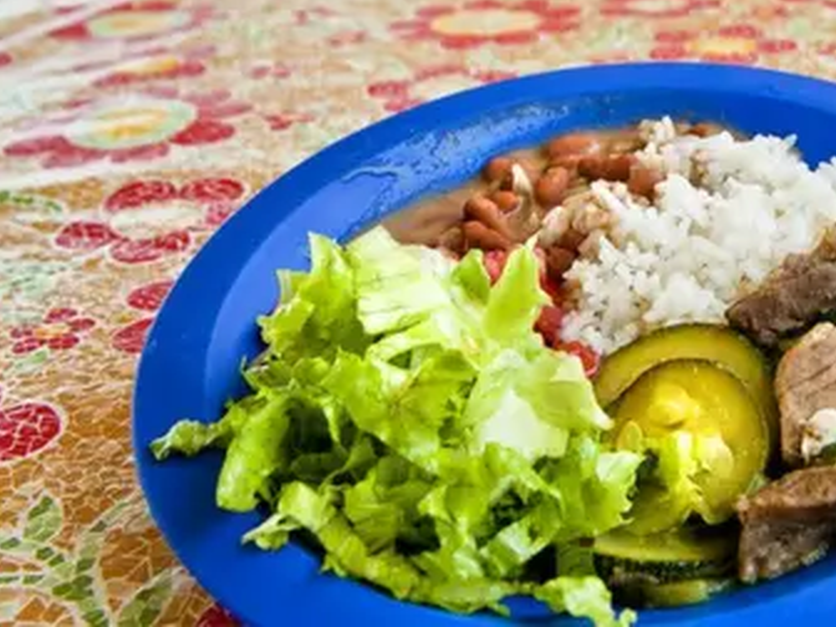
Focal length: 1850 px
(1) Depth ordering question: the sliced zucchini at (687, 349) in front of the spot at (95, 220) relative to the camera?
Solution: yes
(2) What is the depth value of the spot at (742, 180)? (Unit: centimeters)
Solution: 52.4 centimetres
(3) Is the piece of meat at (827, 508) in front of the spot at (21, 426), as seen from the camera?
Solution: yes
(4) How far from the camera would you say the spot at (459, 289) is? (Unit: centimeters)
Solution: 43.9 centimetres
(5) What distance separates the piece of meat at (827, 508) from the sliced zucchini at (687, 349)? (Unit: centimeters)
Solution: 5.4 centimetres
